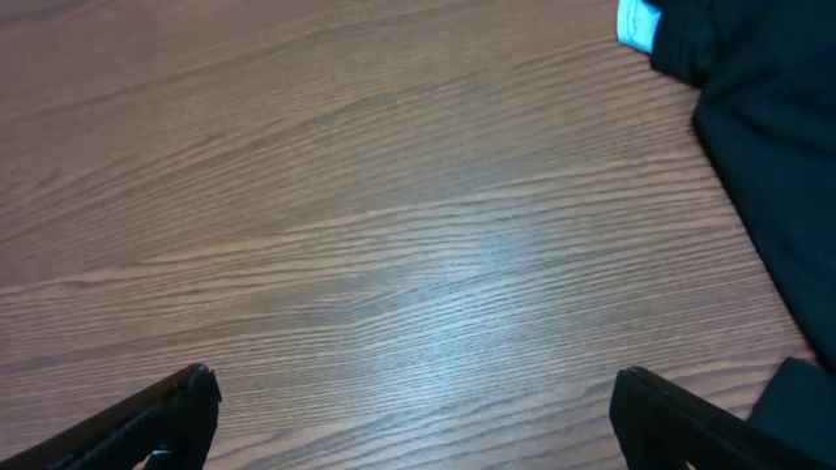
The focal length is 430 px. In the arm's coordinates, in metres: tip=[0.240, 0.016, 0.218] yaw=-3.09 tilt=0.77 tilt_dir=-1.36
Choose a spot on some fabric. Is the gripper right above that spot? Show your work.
Fabric: pixel (745, 47)
Spot straight below the gripper: (462, 383)
Gap right in the picture: about 0.213 m
Gap up in the picture: about 0.230 m
Picture right, in the arm's axes = (cos(yaw), sin(yaw)) = (cos(-3.09), sin(-3.09)) = (-0.999, -0.052)
Picture up, in the arm's axes = (-sin(yaw), cos(yaw)) = (0.052, -0.999)
Move = gap right * picture right + gap up * picture up = 0.213 * (-0.999, -0.052) + 0.230 * (0.052, -0.999) = (-0.201, -0.241) m
Target = tip + move = (0.240, 0.016) + (-0.201, -0.241) = (0.039, -0.225) m
Distance to move = sqrt((-0.201)^2 + (-0.241)^2) = 0.314 m
Lined up (within 0.02 m)? 0.314 >= 0.02, so no
